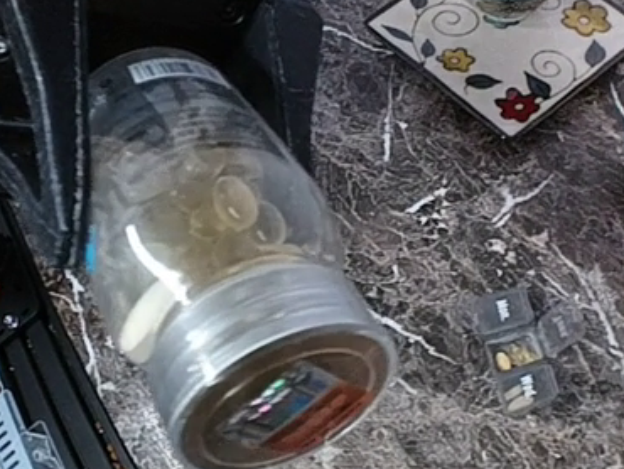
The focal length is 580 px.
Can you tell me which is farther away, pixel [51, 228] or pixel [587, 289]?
Pixel [587, 289].
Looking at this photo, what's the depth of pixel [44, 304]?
20.2 inches.
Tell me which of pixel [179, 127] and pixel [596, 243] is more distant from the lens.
Pixel [596, 243].
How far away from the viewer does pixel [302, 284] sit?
3.4 inches.
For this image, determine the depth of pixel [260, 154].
4.1 inches.
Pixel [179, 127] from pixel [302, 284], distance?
1.6 inches.
